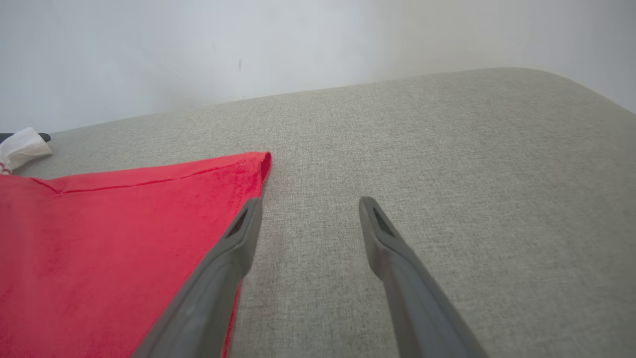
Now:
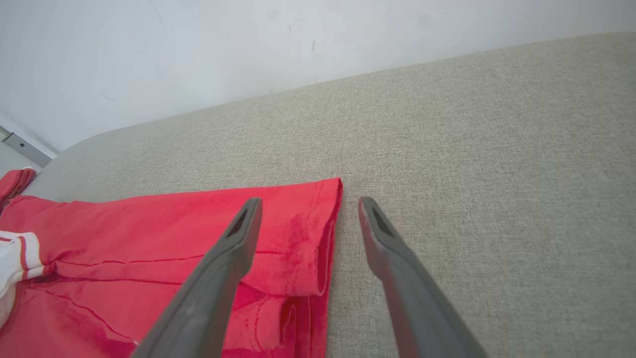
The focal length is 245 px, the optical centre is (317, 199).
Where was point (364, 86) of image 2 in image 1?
[288, 102]
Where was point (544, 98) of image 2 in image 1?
[453, 113]
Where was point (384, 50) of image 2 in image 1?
[310, 75]
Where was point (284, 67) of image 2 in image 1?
[206, 84]
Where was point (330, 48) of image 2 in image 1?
[255, 68]
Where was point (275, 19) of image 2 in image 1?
[195, 32]
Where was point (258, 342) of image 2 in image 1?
out of view
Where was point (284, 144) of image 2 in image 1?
[192, 156]
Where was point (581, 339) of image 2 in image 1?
[530, 357]
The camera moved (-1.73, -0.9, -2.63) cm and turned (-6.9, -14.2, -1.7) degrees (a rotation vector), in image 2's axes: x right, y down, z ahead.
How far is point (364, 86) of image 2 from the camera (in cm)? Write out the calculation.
Same point in image 1: (288, 102)
Lens distortion: small
Without the rotation = (288, 102) rotated by (6.9, 14.2, 1.7) degrees = (353, 66)
Disparity in y = 66 - 86 = -20 px
Pixels from centre = 66 - 199 = -133 px
Depth = (focal length * move down - pixels from centre * move ahead) / disparity = (245 * (-0.9) - (-133) * (-2.63)) / (-20) = (-220.5 - 349.79) / (-20) = -570.29 / (-20) = 28.5 cm
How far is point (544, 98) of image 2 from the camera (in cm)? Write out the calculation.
Same point in image 1: (453, 113)
Lens distortion: too large to triangulate
Estimated depth: about 17.9 cm
